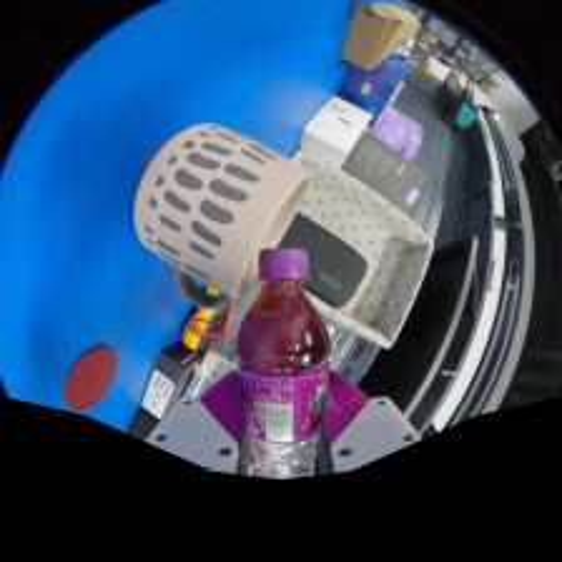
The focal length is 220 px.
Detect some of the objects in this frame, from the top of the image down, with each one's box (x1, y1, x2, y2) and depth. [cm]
1. white box: [301, 95, 374, 166], 32.4 cm
2. purple plastic package: [369, 103, 424, 161], 41.0 cm
3. dark gray box: [341, 133, 427, 216], 41.1 cm
4. polka dot storage bin: [294, 151, 434, 349], 45.0 cm
5. black case: [278, 213, 366, 309], 36.3 cm
6. yellow tool: [183, 286, 218, 351], 33.8 cm

